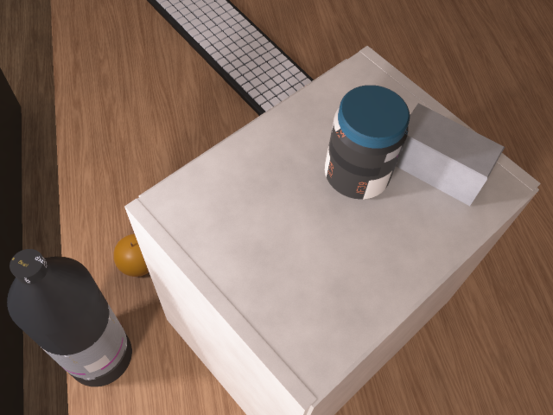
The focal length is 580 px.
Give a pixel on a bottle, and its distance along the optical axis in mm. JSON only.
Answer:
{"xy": [68, 317], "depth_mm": 607}

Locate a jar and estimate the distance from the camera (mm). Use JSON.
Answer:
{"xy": [366, 141], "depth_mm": 502}

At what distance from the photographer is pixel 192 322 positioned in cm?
68.1

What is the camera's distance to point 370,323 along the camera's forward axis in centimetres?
52.1

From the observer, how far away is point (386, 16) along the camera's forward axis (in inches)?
47.24

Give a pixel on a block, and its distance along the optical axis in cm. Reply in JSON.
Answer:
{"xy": [448, 155], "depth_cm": 55.2}

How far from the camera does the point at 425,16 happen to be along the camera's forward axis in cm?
120.5

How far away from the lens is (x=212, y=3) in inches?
46.10

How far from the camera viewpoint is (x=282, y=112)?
2.092ft

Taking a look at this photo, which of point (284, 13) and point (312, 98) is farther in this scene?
point (284, 13)

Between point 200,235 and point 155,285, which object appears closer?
point 200,235

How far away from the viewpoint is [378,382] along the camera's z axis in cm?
82.3

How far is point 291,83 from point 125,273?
18.22 inches

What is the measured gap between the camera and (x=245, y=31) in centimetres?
113.6

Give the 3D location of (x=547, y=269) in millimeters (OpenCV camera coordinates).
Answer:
(439, 100, 922)

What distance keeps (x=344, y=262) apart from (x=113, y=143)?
0.599m

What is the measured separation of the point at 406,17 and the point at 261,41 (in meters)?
0.320

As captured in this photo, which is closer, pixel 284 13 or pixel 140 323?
pixel 140 323

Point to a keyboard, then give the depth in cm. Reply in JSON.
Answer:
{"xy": [236, 50], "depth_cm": 111.4}

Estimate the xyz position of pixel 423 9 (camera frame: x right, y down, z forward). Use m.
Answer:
(0.312, -0.418, 1.216)

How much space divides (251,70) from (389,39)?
0.299m
